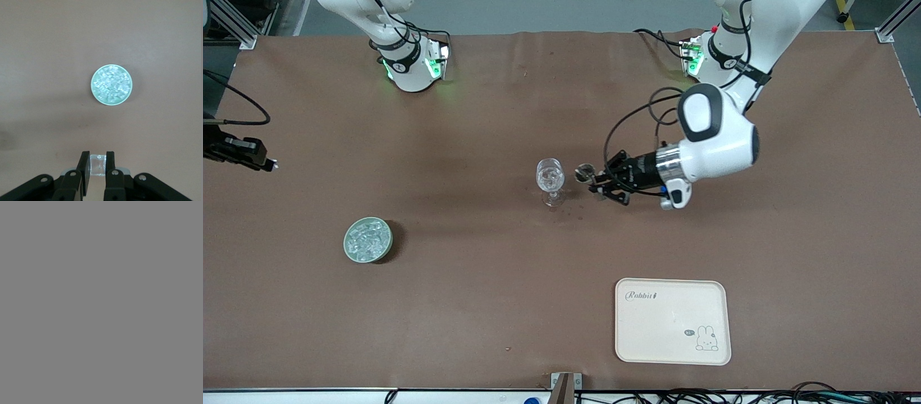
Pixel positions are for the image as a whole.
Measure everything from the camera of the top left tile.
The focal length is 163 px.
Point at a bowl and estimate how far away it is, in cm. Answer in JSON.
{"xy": [93, 85], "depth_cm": 54.2}
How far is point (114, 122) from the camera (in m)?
0.61
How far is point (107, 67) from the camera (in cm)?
53.0
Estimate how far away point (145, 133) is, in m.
0.61
